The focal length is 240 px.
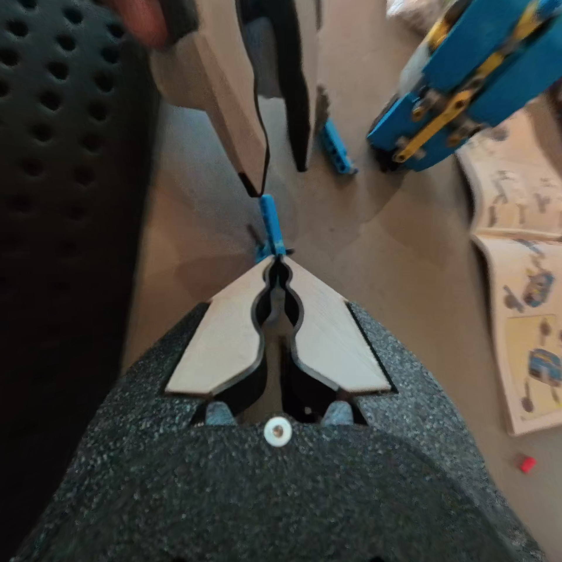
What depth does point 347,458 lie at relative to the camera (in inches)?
1.86

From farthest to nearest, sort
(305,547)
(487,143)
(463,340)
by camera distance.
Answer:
(487,143) → (463,340) → (305,547)

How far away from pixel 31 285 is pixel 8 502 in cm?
9.5

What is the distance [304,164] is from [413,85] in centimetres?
10.0

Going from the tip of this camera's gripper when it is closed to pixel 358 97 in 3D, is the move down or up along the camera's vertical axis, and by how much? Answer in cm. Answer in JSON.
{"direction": "up", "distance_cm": 16.7}

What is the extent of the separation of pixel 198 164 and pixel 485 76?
7.54 inches

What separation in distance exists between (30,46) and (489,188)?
0.372m

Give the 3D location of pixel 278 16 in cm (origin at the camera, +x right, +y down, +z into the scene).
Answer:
(-0.1, -12.6, 11.2)

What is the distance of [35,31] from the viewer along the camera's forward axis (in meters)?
0.141

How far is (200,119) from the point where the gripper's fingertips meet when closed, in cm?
13.1

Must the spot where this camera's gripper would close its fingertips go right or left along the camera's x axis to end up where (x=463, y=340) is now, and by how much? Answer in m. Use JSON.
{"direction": "right", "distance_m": 0.165}

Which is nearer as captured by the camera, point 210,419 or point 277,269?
point 210,419

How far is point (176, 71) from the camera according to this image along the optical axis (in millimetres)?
107

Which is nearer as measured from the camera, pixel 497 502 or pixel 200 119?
pixel 497 502

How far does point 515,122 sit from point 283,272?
385mm

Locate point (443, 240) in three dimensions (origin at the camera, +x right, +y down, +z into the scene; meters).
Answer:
(0.158, -0.040, 0.230)

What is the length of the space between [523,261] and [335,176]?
206 millimetres

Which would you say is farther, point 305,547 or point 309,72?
point 309,72

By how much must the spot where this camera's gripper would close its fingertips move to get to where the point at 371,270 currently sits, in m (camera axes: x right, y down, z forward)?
(0.078, 0.006, 0.049)

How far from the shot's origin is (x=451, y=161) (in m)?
0.254

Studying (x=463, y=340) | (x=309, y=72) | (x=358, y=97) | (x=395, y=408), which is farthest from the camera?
(x=358, y=97)

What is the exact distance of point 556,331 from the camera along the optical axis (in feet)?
0.782

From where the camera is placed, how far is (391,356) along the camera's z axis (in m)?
0.073

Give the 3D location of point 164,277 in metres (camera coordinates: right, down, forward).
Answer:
(-0.077, -0.002, 0.155)

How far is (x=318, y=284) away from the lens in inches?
4.16

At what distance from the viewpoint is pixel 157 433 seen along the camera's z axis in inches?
2.16

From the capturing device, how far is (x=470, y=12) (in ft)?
0.406
